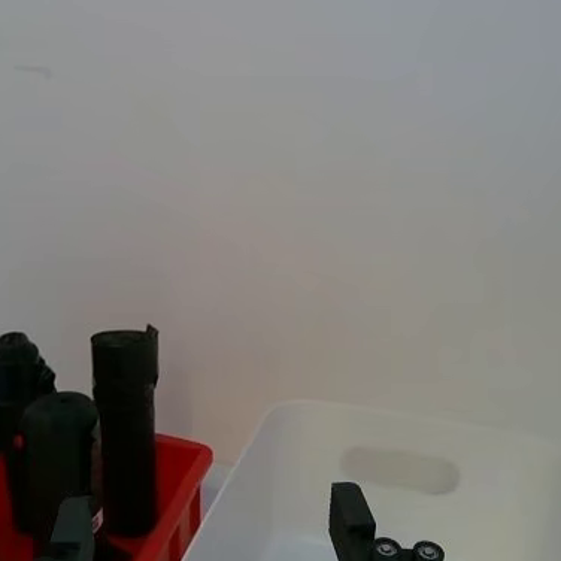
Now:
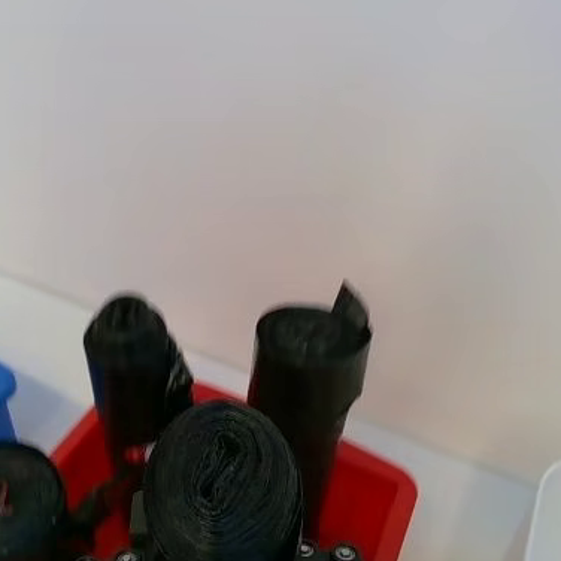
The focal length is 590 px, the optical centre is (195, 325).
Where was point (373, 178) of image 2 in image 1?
[165, 274]
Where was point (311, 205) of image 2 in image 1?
[133, 298]
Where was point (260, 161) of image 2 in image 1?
[99, 275]
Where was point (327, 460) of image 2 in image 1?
[146, 424]
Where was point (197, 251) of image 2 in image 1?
[66, 346]
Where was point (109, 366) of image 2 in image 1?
[2, 366]
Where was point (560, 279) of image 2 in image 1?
[276, 317]
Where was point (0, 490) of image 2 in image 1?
out of view
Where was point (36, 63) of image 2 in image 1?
out of view
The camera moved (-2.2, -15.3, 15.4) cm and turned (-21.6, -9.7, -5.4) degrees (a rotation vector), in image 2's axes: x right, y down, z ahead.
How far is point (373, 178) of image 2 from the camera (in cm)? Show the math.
Match in image 1: (165, 274)
Lens distortion: small
With the camera's turn undone = (165, 274) rotated by (21.6, 9.7, 5.4) degrees = (286, 31)
Disparity in y = 31 − 178 = -147 px
Pixels from centre = 31 − 325 = -294 px
Depth = (focal length × move down − pixels from centre × move ahead) ÷ disparity = (590 × (-15.3) − (-294) × 15.4) ÷ (-147) = (-9027 − (-4527.6)) ÷ (-147) = -4499.4 ÷ (-147) = 30.6 cm
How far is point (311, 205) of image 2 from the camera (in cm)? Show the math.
Match in image 1: (133, 298)
Lens distortion: small
With the camera's turn undone = (133, 298) rotated by (21.6, 9.7, 5.4) degrees = (248, 58)
Disparity in y = 58 − 205 = -147 px
Pixels from centre = 58 − 325 = -267 px
Depth = (focal length × move down − pixels from centre × move ahead) ÷ disparity = (590 × (-15.3) − (-267) × 15.4) ÷ (-147) = (-9027 − (-4111.8)) ÷ (-147) = -4915.2 ÷ (-147) = 33.4 cm
